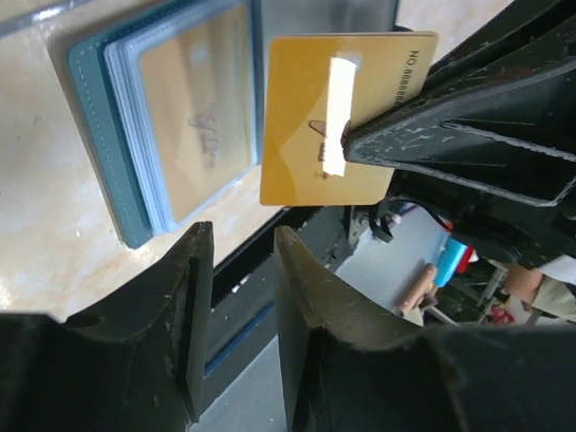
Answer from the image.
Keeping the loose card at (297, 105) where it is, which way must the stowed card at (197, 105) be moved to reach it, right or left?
right
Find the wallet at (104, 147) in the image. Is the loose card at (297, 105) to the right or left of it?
right
